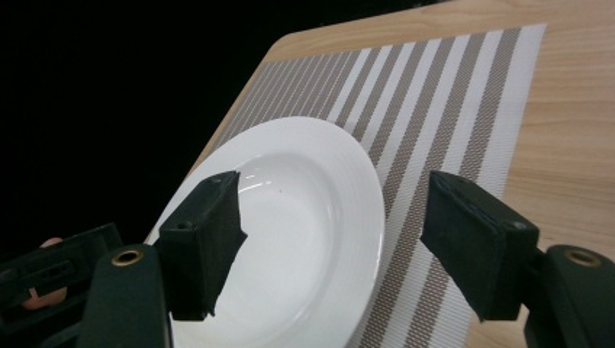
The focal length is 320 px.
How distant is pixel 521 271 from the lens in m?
0.068

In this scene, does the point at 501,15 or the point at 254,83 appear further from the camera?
the point at 254,83

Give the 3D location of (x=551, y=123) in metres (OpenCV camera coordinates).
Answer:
(0.142, -0.029, 0.181)

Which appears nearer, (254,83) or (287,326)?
(287,326)

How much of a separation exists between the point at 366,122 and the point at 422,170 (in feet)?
0.233

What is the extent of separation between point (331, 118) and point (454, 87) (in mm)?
103

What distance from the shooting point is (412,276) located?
0.177m

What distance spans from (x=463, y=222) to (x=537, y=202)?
11.6 centimetres

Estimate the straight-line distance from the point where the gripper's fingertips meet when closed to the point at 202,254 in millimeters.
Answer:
54

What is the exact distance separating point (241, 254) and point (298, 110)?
0.151 metres

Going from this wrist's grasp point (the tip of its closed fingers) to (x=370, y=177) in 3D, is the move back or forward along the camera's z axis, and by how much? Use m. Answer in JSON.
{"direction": "forward", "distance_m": 0.072}

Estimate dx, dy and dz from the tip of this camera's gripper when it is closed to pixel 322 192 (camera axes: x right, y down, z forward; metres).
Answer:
(0.002, 0.007, 0.112)

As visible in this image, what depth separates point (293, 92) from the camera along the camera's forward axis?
0.341 metres

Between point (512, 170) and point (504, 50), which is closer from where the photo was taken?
point (512, 170)

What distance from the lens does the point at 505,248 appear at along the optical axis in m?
0.067

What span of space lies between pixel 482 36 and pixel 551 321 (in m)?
0.243

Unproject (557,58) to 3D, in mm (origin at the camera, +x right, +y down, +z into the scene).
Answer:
(161, -74, 201)

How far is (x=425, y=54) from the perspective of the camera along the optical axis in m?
0.265

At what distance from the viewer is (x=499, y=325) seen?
0.478 feet

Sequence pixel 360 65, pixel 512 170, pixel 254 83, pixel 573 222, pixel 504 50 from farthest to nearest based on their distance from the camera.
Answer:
pixel 254 83 > pixel 360 65 > pixel 504 50 > pixel 512 170 > pixel 573 222

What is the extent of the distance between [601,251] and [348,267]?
4.47 inches

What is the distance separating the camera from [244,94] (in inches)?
15.74

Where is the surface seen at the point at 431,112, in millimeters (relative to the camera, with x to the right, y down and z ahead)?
(91, -45, 230)

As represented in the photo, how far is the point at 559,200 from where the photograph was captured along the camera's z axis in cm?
15.9

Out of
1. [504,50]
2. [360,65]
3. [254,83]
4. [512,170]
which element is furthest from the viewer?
[254,83]

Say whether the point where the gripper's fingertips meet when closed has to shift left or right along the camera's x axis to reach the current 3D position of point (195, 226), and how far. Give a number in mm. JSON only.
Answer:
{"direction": "left", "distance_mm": 34}

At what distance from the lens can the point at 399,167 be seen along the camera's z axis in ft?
0.723
